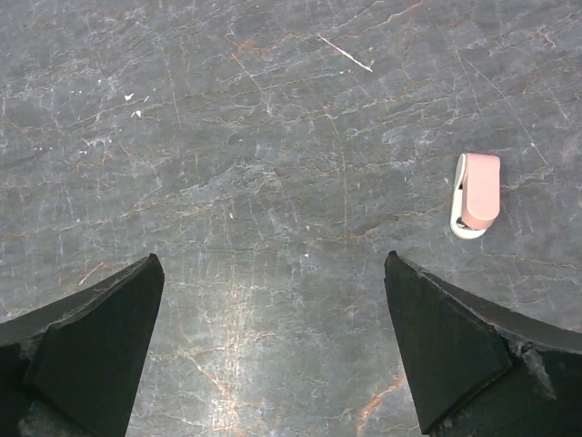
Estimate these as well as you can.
depth of the spot at pixel [50, 240]: 40 centimeters
depth of the spot at pixel [403, 142]: 35 centimeters
depth of the spot at pixel [229, 297]: 35 centimeters
